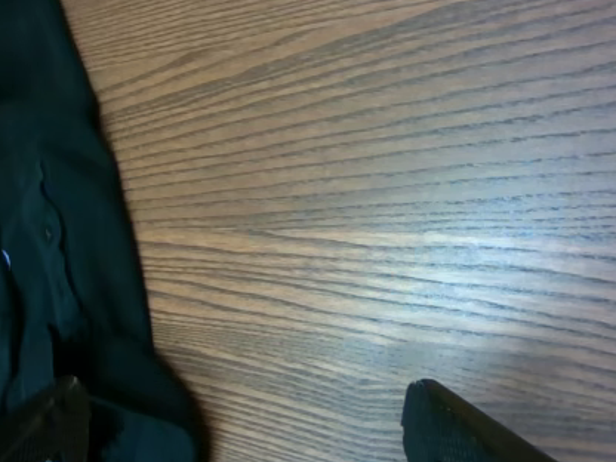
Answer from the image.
[request] Tell me the distance between the camera and the spot at column 539, row 153. Answer in inches.
[reply] 9.1 inches.
[request] Next: the spot at column 511, row 196 or the spot at column 227, row 212, which is closer to the camera?
[reply] The spot at column 511, row 196.
[request] What's the length of the vector from the spot at column 511, row 196 to the spot at column 212, row 415? Answer in inches.
[reply] 7.5 inches.
[request] How far off is the spot at column 604, row 101 from the spot at column 227, row 212? Answer in inches.
[reply] 7.5 inches.
[request] What's the 3D distance the spot at column 539, row 153 to the spot at column 277, row 436? Answer in inches.
[reply] 7.4 inches.
[request] distance camera the spot at column 212, row 415
Answer in inches.
[reply] 10.4 inches.
